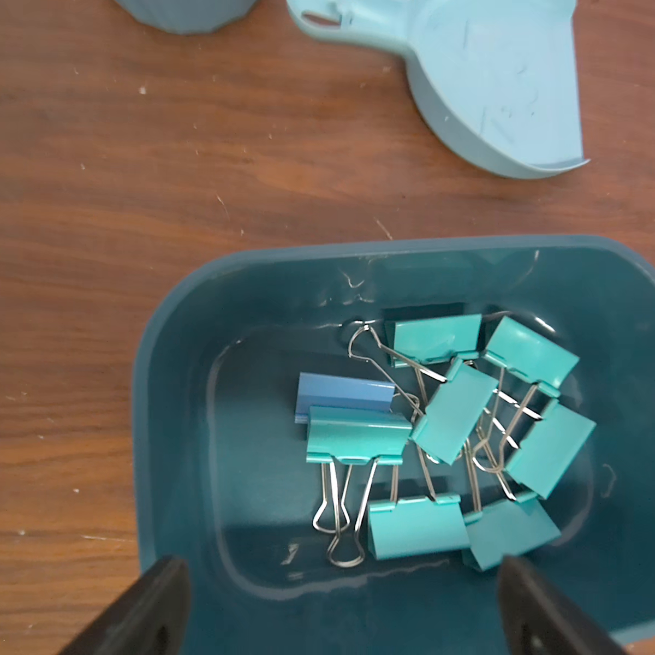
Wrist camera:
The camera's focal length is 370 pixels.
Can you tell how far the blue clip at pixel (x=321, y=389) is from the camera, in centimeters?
19.4 cm

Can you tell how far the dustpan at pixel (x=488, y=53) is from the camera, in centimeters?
24.6 cm

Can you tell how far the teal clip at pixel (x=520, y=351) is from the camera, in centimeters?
21.4 cm

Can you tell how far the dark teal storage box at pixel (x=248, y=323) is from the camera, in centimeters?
19.8 cm

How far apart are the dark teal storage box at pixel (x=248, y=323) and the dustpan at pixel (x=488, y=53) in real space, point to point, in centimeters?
23.3 cm

